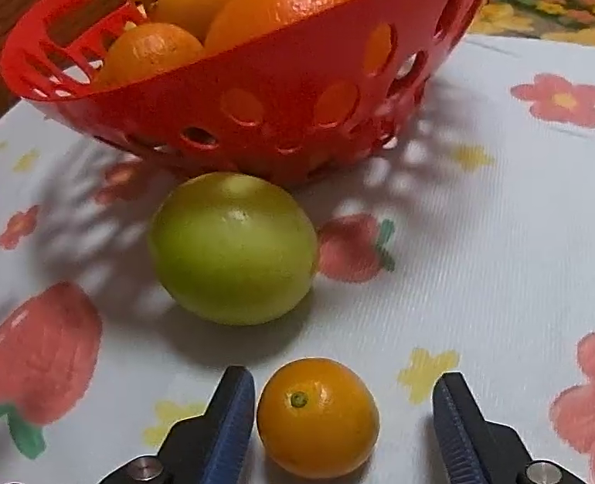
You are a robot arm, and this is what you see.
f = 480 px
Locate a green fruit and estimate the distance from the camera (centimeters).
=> [233, 247], 13.4 cm
